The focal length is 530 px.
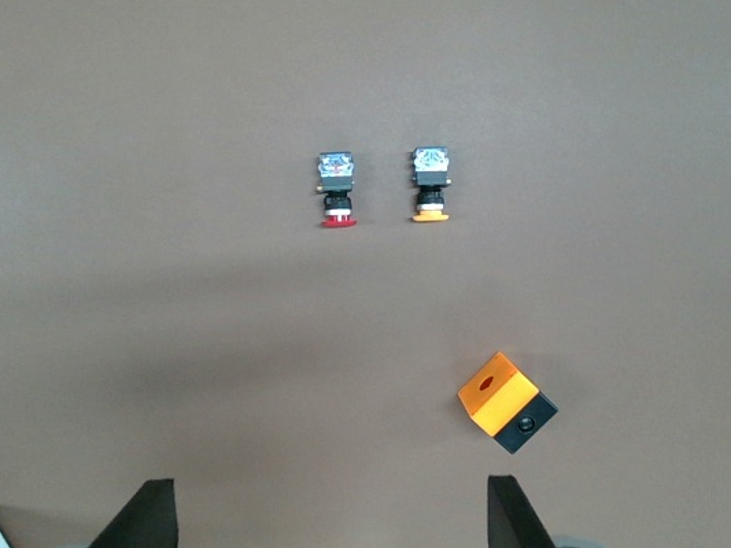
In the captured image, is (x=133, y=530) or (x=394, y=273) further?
(x=394, y=273)

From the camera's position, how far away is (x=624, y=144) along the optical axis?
589 mm

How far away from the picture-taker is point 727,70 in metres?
0.58

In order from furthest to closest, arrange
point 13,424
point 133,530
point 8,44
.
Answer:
point 13,424, point 8,44, point 133,530

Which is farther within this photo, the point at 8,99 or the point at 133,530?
the point at 8,99

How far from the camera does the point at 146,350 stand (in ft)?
2.00

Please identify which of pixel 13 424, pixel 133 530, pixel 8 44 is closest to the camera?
pixel 133 530

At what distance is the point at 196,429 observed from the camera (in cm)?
62.5

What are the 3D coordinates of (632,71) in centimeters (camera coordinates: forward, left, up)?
(57.8, -29.0, 21.9)

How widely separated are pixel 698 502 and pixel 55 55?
91.6 cm

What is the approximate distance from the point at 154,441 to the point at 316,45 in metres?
0.49

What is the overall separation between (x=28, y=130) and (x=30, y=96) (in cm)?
3.6

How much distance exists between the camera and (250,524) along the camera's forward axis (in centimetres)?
64.5

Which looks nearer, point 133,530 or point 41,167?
point 133,530

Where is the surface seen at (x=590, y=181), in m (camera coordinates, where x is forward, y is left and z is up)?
(0.594, -0.251, 0.103)

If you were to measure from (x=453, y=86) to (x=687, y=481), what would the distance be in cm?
56.3

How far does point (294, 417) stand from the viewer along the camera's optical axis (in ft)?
2.06

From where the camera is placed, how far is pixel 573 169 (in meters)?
0.59

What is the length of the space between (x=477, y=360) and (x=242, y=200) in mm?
327

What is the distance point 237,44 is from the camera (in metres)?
0.56

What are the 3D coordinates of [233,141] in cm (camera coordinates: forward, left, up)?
(57.8, 14.2, 14.3)

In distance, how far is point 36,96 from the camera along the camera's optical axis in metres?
0.57

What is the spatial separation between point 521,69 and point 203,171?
36.1 centimetres
